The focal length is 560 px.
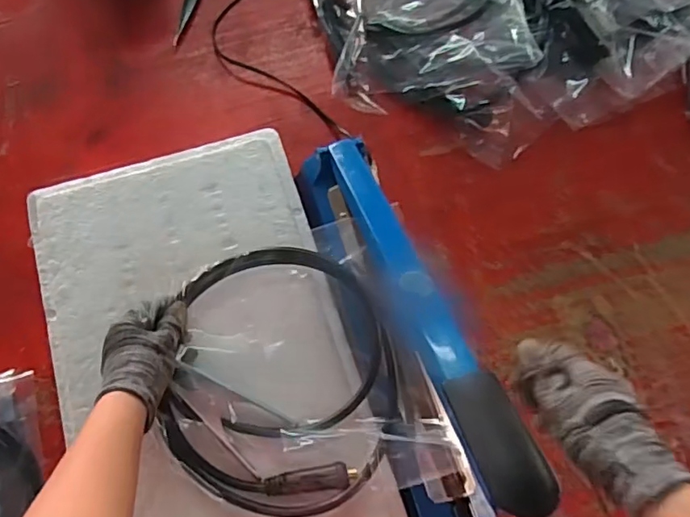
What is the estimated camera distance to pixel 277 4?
2.337ft

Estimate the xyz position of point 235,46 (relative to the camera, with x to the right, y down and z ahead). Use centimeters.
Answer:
(-14.1, -27.0, 69.0)

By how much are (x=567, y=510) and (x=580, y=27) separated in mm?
539

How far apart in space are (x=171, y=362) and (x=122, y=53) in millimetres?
423

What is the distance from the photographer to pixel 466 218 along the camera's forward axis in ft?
2.21

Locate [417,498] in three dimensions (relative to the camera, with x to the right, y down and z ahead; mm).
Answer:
(59, 211, 523)

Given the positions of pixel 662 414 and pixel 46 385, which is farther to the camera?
pixel 662 414

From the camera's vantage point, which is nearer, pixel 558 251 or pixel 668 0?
pixel 558 251

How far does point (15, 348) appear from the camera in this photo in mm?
554

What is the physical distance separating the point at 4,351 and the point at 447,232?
20.02 inches

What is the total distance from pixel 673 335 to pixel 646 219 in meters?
0.13

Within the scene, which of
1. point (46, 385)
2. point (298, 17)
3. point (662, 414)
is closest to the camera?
point (46, 385)

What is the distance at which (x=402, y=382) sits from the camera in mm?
540

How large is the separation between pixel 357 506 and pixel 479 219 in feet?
1.12

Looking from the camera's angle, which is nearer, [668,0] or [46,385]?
[46,385]

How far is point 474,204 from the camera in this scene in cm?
67.9

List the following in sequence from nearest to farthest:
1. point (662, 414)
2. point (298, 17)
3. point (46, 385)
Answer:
1. point (46, 385)
2. point (662, 414)
3. point (298, 17)

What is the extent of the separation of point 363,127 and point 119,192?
0.30 m

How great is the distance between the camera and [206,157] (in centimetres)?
58.7

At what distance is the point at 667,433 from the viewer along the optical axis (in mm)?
638

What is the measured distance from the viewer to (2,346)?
55.7cm

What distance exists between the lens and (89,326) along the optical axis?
1.692 ft

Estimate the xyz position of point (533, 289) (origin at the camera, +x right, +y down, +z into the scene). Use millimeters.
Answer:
(199, 32, 669)
